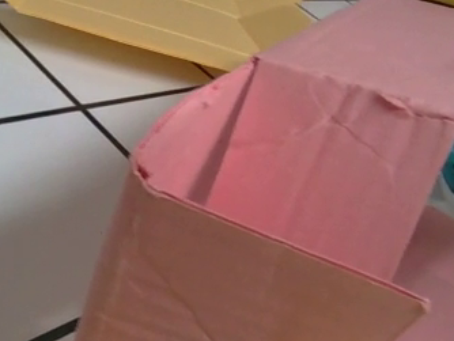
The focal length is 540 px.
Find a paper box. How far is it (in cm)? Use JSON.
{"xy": [276, 192], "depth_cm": 9.9}
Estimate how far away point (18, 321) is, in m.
0.161
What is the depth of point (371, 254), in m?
0.096
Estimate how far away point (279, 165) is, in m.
0.098
